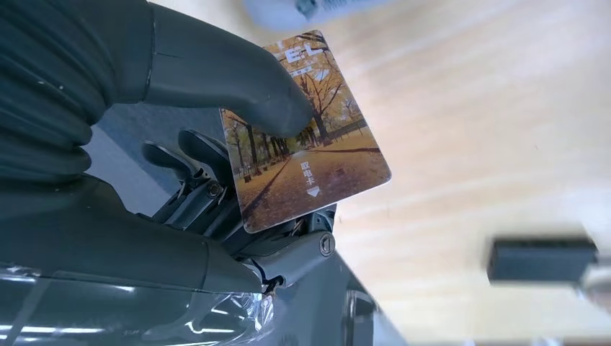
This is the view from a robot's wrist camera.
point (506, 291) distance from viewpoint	30.8 cm
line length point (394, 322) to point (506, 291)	14.0 cm
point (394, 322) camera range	39.1 cm
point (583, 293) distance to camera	28.7 cm
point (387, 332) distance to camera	43.0 cm
